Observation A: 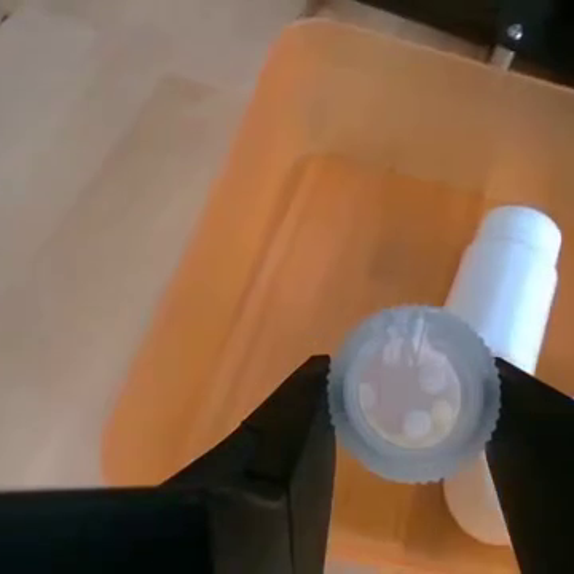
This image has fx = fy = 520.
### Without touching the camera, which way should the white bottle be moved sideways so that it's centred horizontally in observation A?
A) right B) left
B)

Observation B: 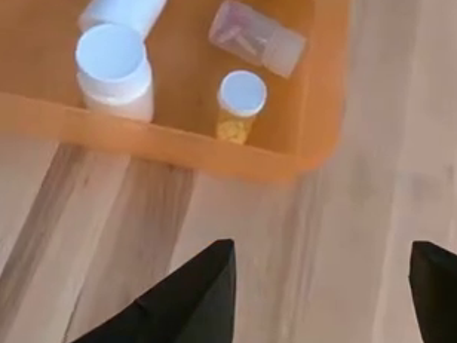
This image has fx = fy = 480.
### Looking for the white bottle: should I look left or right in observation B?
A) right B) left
B)

